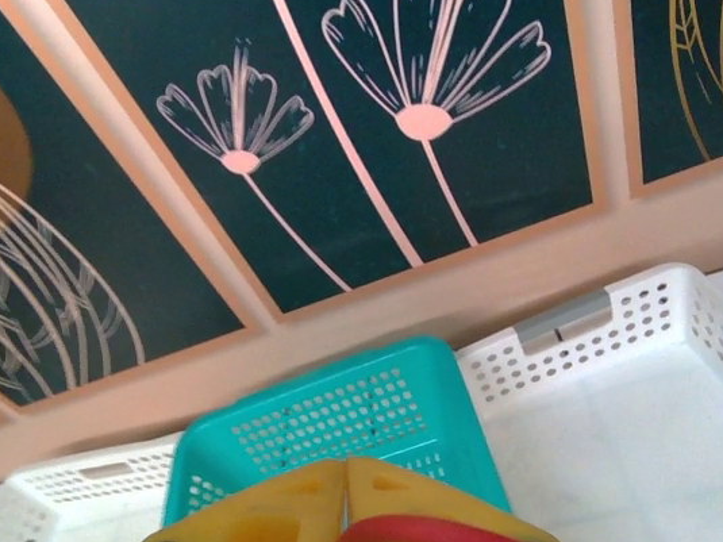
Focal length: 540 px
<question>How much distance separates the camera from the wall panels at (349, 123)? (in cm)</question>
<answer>41.9 cm</answer>
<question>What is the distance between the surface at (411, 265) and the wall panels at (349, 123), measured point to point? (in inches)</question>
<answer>6.0 in</answer>
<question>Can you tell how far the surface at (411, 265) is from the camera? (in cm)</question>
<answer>50.9 cm</answer>
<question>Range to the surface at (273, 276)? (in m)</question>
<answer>0.505 m</answer>
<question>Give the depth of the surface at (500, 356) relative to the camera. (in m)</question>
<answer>0.454 m</answer>
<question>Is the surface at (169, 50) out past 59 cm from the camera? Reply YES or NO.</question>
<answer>NO</answer>
